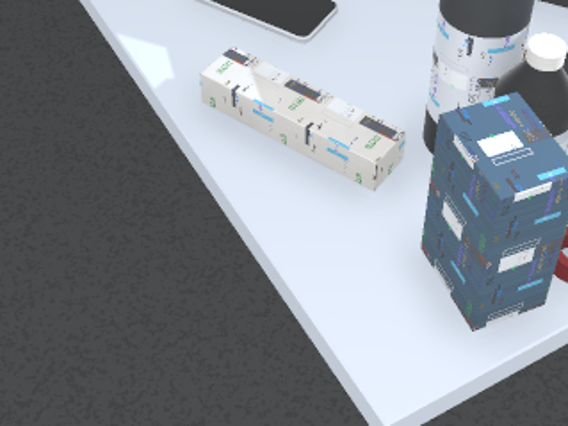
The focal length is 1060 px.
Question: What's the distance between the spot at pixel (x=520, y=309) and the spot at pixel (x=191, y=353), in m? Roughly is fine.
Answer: 1.1 m

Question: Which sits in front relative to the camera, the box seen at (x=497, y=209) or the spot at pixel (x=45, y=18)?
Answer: the box seen at (x=497, y=209)

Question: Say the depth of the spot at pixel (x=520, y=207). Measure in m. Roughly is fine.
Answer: 0.7 m

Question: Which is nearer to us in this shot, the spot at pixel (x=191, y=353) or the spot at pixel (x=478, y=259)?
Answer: the spot at pixel (x=478, y=259)

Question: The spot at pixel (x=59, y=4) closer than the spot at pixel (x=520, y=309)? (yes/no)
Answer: no

